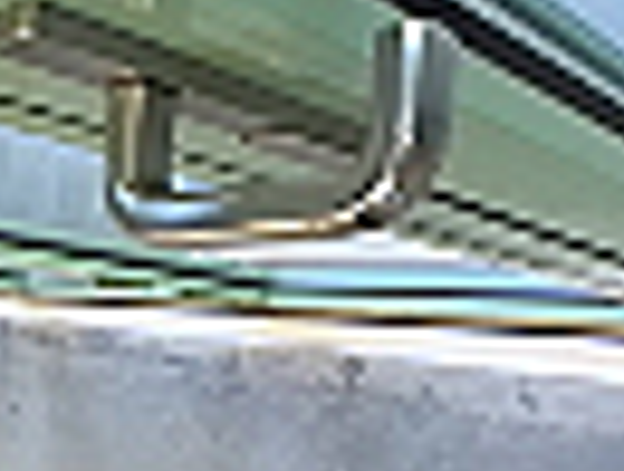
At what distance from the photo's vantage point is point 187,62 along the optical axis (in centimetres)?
29.6

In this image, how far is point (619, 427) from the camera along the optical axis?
1.247m

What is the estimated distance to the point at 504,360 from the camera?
1.385 meters

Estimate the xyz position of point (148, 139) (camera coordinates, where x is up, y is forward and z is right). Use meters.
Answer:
(0.032, 0.289, -0.055)

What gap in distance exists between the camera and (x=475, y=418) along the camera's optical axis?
1401 mm

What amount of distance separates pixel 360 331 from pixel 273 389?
243 mm

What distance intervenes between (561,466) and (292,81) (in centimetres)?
111.7

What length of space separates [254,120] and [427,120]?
0.109m

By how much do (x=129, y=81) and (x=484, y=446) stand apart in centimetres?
120.9

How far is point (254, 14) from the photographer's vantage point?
276 millimetres

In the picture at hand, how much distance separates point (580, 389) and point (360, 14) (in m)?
1.114

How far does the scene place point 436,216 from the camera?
52.8 cm

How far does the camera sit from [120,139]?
0.290 m

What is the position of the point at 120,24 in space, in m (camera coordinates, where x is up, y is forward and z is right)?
(0.066, 0.274, -0.060)

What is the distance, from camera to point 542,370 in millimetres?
1341

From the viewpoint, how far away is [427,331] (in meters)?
1.492

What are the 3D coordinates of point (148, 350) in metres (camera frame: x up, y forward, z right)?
(-0.273, 2.005, -0.386)
